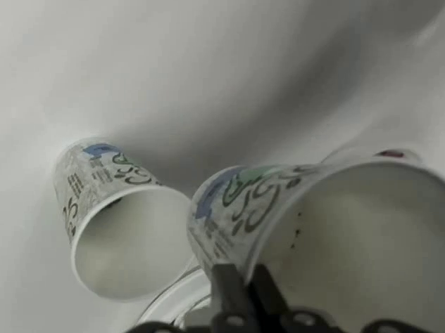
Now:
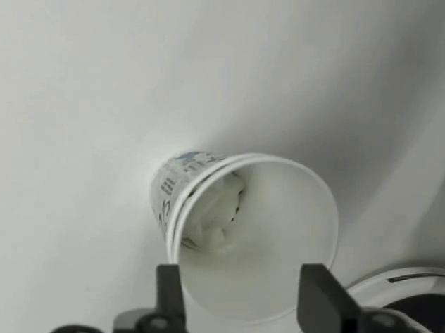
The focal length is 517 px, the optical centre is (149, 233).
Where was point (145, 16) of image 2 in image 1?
[78, 13]
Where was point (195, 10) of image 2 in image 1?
[125, 18]
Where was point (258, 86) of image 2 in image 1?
[166, 95]
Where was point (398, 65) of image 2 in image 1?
[281, 98]
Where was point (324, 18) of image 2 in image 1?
[233, 48]
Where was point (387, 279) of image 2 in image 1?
hidden
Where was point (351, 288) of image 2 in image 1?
[204, 268]
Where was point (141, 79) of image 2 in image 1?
[64, 70]
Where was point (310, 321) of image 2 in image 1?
on the gripper
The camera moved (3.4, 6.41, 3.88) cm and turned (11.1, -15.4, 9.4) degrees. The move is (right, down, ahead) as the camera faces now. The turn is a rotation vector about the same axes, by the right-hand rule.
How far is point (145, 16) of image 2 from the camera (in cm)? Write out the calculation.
Same point in image 1: (78, 13)
Lens distortion: small
Without the rotation = (78, 13) rotated by (-11.1, 15.4, -9.4) degrees = (193, 127)
Disparity in y = 127 − 16 = 111 px
Pixels from centre = 127 − 233 = -106 px
Depth = (focal length × move down − pixels from centre × move ahead) ÷ disparity = (517 × 6.41 − (-106) × 3.88) ÷ 111 = (3313.97 − (-411.28)) ÷ 111 = 3725.25 ÷ 111 = 33.6 cm
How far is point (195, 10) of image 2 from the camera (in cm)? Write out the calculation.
Same point in image 1: (125, 18)
Lens distortion: small
Without the rotation = (125, 18) rotated by (-11.1, 15.4, -9.4) degrees = (237, 121)
Disparity in y = 121 − 10 = 111 px
Pixels from centre = 121 − 233 = -112 px
Depth = (focal length × move down − pixels from centre × move ahead) ÷ disparity = (517 × 6.41 − (-112) × 3.88) ÷ 111 = (3313.97 − (-434.56)) ÷ 111 = 3748.53 ÷ 111 = 33.8 cm
